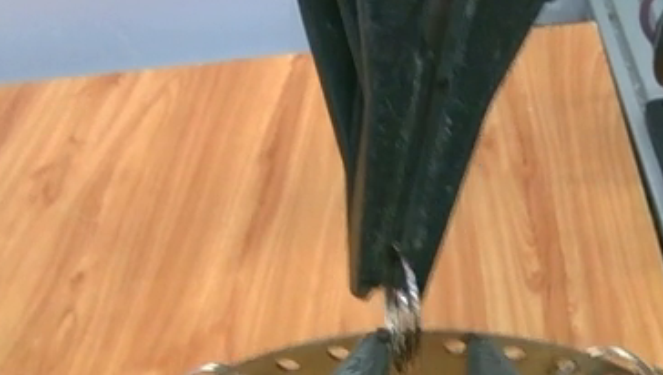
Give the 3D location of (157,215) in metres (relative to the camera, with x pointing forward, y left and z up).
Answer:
(0.570, 0.119, -0.021)

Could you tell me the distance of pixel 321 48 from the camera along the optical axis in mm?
174

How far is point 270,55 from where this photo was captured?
0.719 m

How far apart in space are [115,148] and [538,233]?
344 mm

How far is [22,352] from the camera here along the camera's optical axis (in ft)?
1.606

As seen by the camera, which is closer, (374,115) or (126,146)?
(374,115)

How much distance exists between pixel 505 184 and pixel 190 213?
0.218m

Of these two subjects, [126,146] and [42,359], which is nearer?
[42,359]

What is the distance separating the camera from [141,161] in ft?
2.056

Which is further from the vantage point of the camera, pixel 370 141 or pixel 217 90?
pixel 217 90

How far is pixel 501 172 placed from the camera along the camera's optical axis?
530 mm

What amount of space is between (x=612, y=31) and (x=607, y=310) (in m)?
0.307

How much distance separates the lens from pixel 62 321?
0.503 m

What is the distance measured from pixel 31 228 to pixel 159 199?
91mm

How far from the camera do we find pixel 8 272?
55.4 centimetres

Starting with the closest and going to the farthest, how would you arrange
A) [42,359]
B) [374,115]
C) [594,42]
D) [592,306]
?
[374,115], [592,306], [42,359], [594,42]

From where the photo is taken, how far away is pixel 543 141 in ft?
1.796

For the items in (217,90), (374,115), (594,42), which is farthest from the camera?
(217,90)

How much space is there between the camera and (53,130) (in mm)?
688

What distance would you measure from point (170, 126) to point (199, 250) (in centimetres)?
16.1

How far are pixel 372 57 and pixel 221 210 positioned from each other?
438 mm

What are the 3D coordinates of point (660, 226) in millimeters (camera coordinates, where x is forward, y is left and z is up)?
(464, -203, -24)

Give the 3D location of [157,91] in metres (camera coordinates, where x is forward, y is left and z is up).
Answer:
(0.704, 0.145, 0.079)
